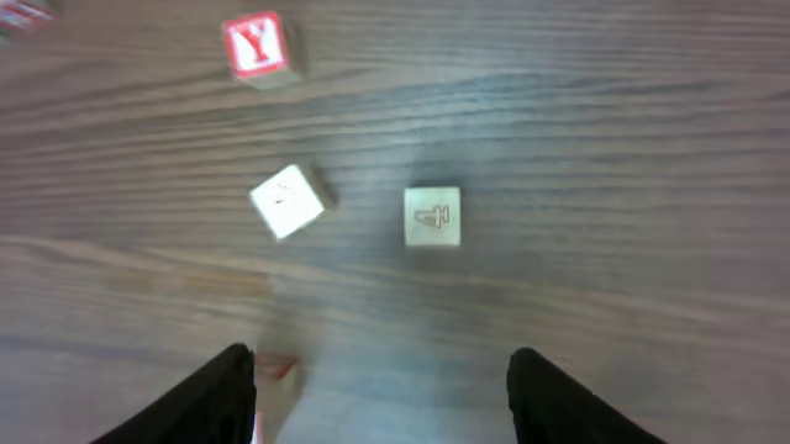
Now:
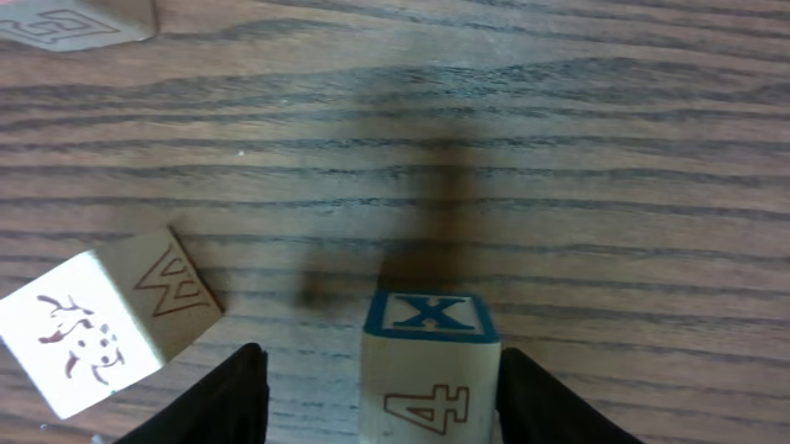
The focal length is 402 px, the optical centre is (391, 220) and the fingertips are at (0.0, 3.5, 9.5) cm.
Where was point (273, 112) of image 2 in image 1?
[357, 109]
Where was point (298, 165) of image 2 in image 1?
[370, 131]
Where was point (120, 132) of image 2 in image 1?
[286, 123]
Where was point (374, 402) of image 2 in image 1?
[410, 215]
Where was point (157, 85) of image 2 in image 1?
[304, 101]
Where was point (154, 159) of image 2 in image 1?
[302, 134]
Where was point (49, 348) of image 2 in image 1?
[278, 206]
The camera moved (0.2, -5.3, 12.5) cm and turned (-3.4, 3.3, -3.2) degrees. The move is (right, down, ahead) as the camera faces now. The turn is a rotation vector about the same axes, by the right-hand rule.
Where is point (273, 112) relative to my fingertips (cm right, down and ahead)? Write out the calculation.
In image 1: (357, 109)
Lens distortion: small
Without the rotation = (357, 109) rotated by (3.4, -3.3, 3.2) degrees = (340, 80)
Parallax in x = 340 − 273 = 67 px
Pixels from centre = 340 − 391 = -51 px
Depth = (focal length × move right − pixels from centre × move ahead) ÷ parallax = (402 × 0.2 − (-51) × 12.5) ÷ 67 = (80.4 − (-637.5)) ÷ 67 = 717.9 ÷ 67 = 10.7 cm
Right of the camera = (x − centre x) × depth ÷ focal length = (273 − 391) × 10.7 ÷ 402 = -3.1 cm
Down from the camera = (y − centre y) × depth ÷ focal length = (112 − 220) × 10.7 ÷ 402 = -2.9 cm
From the fingertips = (right, down, depth) − fingertips = (-3.1, -2.9, 10.7) − (0.0, 3.5, 9.5) = (-3.1, -6.4, 1.2) cm
Between the fingers? no
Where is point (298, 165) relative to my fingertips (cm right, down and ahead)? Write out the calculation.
In image 1: (370, 131)
Lens distortion: small
Without the rotation = (370, 131) rotated by (3.4, -3.3, 3.2) degrees = (352, 103)
Parallax in y = 103 − 165 = -62 px
Pixels from centre = 103 − 220 = -117 px
Depth = (focal length × move down − pixels from centre × move ahead) ÷ parallax = (402 × (-5.3) − (-117) × 12.5) ÷ (-62) = (-2130.6 − (-1462.5)) ÷ (-62) = -668.1 ÷ (-62) = 10.8 cm
Right of the camera = (x − centre x) × depth ÷ focal length = (298 − 391) × 10.8 ÷ 402 = -2.5 cm
Down from the camera = (y − centre y) × depth ÷ focal length = (165 − 220) × 10.8 ÷ 402 = -1.5 cm
From the fingertips = (right, down, depth) − fingertips = (-2.5, -1.5, 10.8) − (0.0, 3.5, 9.5) = (-2.5, -5.0, 1.3) cm
Between the fingers? no
